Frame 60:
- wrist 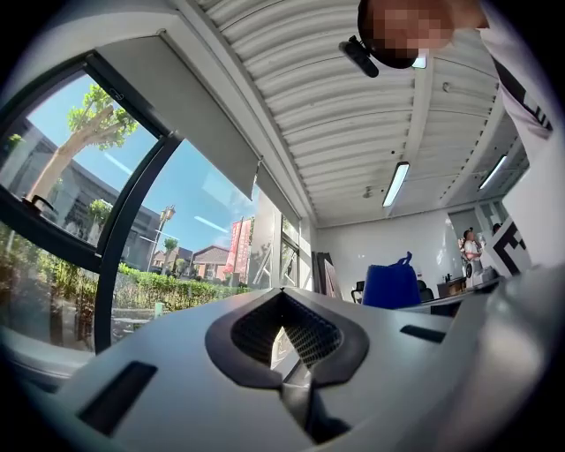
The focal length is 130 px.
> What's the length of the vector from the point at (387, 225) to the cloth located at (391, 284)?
4.15 metres
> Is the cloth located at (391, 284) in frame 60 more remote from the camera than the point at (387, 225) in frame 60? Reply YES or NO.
NO
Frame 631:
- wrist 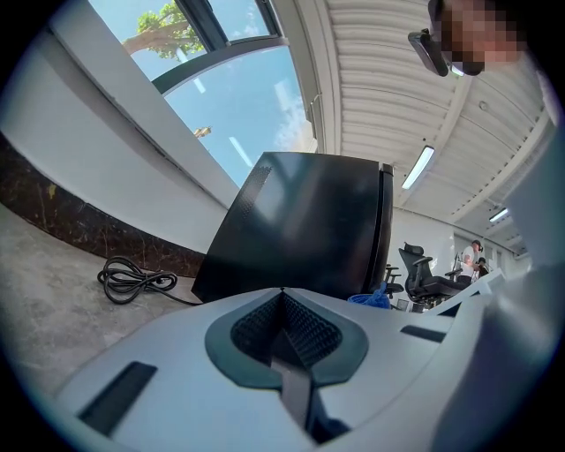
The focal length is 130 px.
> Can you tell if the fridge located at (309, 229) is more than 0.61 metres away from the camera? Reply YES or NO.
NO
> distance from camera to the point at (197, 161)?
0.33 metres
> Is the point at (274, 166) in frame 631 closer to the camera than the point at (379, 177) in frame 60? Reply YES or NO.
YES
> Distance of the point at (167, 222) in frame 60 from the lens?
0.72 metres
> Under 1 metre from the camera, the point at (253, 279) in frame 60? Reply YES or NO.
NO
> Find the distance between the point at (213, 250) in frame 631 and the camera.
0.31 metres
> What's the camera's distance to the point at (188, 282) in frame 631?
0.37 metres
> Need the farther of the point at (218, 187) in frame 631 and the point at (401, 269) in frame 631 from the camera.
The point at (401, 269) in frame 631
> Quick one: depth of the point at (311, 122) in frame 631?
1.81 metres
